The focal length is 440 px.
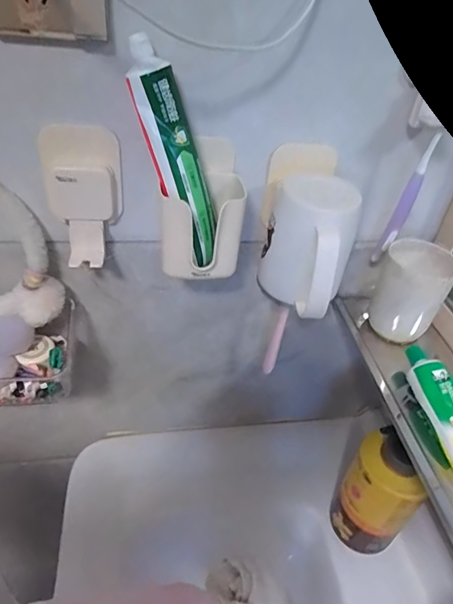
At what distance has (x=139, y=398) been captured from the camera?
0.63 metres

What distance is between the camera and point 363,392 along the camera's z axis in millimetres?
706

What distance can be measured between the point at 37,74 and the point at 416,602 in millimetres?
716

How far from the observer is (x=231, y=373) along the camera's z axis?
0.62 meters

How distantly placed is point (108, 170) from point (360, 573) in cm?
59.8

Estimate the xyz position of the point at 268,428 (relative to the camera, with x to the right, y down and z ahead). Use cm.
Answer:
(6.5, 19.5, 67.7)

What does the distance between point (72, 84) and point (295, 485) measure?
58.2cm

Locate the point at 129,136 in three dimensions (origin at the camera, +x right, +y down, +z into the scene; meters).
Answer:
(-0.088, -0.150, 0.399)

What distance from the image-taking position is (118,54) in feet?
1.13

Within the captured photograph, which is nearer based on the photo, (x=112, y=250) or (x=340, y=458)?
(x=112, y=250)

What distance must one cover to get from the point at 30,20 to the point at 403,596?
0.73m

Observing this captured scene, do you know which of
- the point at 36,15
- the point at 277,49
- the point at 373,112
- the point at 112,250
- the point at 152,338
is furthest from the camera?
the point at 152,338

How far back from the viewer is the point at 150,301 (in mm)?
522

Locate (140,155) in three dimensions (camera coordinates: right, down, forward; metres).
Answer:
(-0.080, -0.137, 0.411)

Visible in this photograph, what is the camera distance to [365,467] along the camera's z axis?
51.6cm

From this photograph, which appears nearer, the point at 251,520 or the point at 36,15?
the point at 36,15

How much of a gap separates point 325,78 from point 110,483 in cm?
56.5

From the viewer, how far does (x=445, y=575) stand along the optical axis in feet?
1.82

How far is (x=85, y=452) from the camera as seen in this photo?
2.138 feet

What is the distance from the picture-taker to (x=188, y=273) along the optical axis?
41.2 cm

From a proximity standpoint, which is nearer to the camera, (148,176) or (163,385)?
(148,176)

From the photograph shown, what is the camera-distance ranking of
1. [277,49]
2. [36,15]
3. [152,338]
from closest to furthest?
[36,15] → [277,49] → [152,338]

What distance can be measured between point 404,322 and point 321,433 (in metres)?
0.27
